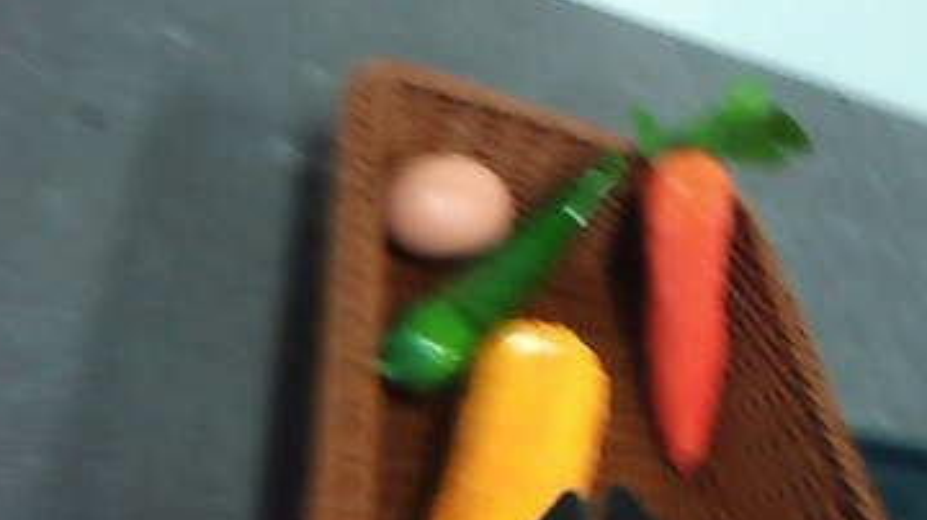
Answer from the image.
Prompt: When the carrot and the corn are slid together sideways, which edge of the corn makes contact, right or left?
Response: Right

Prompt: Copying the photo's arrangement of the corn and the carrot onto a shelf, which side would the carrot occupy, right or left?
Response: Right

